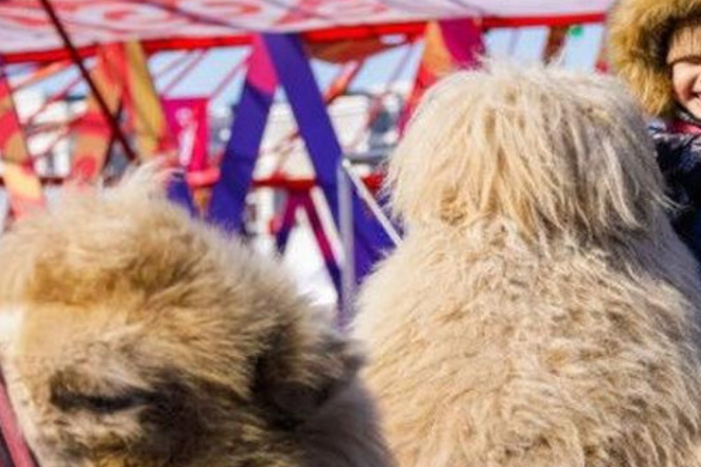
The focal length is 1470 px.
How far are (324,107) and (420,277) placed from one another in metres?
4.93

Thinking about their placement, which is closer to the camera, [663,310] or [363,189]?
[663,310]

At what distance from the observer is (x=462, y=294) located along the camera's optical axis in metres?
1.84

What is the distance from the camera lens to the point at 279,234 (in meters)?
13.5

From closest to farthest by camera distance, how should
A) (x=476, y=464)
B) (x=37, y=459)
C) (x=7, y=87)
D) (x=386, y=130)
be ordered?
(x=37, y=459) → (x=476, y=464) → (x=7, y=87) → (x=386, y=130)

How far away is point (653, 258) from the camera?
1.92m

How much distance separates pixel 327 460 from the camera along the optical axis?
147 cm

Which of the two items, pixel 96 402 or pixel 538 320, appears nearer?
pixel 96 402

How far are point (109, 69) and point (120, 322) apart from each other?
600 centimetres

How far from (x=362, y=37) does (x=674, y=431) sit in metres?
5.66

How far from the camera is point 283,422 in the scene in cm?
145

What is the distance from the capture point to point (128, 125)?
26.7ft

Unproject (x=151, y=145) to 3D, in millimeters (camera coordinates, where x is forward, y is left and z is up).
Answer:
(7265, 972, 428)

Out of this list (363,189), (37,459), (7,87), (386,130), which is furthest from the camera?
(386,130)

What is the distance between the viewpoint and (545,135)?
1.86 meters

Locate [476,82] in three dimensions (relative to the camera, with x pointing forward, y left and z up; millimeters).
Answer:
(1961, -168, 201)

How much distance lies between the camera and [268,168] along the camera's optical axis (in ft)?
57.4

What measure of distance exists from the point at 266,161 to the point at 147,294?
1594cm

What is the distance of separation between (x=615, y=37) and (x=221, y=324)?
1197 mm

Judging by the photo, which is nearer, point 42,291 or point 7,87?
point 42,291

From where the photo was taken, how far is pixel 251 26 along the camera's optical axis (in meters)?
6.84

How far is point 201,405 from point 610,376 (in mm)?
611

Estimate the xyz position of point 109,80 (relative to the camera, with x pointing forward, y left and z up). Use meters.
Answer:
(7.44, 1.20, 0.76)
